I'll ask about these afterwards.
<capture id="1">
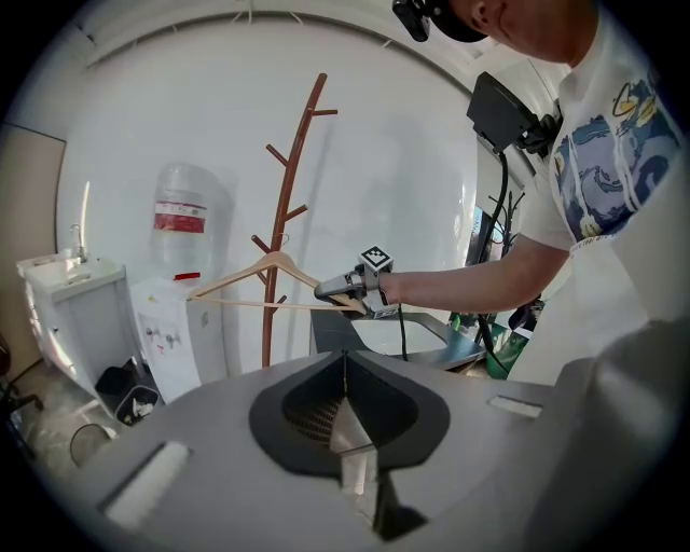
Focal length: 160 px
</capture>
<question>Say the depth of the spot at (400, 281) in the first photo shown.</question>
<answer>34.8 centimetres</answer>
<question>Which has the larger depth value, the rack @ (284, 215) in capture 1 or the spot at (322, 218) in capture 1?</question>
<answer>the spot at (322, 218) in capture 1</answer>
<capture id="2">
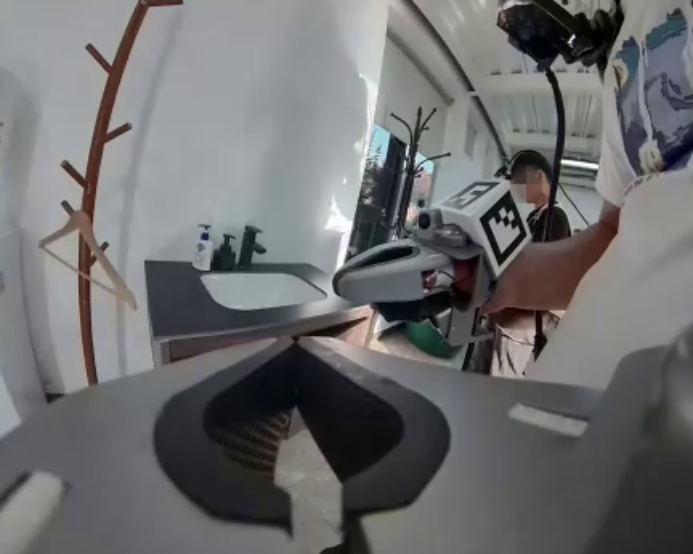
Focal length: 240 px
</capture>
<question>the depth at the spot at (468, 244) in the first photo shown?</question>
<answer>104.5 centimetres</answer>
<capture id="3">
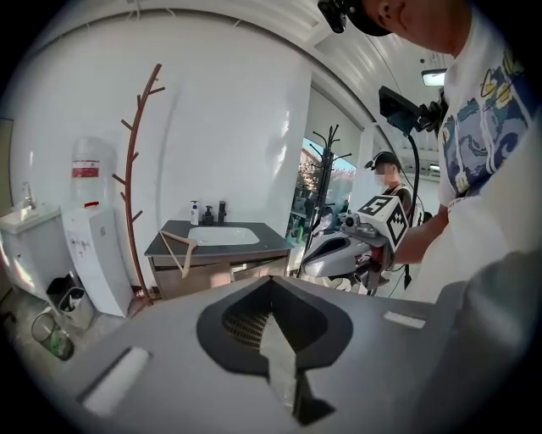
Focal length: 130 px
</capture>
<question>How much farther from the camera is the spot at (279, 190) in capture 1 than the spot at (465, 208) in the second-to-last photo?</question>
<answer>46.3 centimetres</answer>
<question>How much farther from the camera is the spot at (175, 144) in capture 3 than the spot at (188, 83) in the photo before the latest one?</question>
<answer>14.5 centimetres</answer>
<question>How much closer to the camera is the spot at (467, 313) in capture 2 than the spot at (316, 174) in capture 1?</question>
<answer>45.9 centimetres</answer>
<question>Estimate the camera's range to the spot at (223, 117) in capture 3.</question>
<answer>78.4 centimetres</answer>
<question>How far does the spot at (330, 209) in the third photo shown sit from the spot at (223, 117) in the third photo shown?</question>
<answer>118.9 centimetres</answer>
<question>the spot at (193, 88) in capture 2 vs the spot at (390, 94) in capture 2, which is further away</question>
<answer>the spot at (390, 94) in capture 2</answer>
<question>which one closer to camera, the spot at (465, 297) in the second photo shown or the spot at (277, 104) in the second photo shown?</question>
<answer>the spot at (465, 297) in the second photo shown</answer>
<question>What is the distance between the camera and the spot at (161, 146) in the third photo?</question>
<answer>65.1 centimetres</answer>
